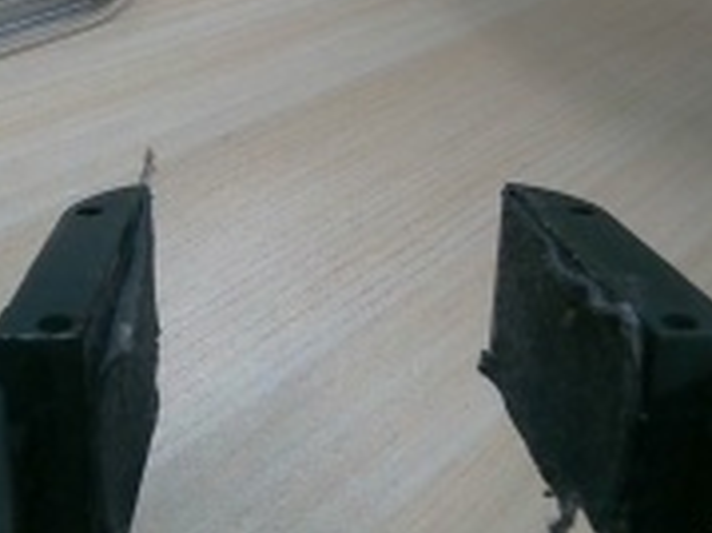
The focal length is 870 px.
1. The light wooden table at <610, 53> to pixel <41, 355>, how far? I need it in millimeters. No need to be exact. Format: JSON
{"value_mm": 227}
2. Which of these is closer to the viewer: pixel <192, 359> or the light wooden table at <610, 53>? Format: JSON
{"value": "pixel <192, 359>"}
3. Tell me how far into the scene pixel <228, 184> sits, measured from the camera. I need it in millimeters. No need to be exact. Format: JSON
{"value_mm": 180}
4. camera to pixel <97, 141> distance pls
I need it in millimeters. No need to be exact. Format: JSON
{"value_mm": 174}
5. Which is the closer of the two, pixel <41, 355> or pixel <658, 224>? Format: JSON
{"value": "pixel <41, 355>"}
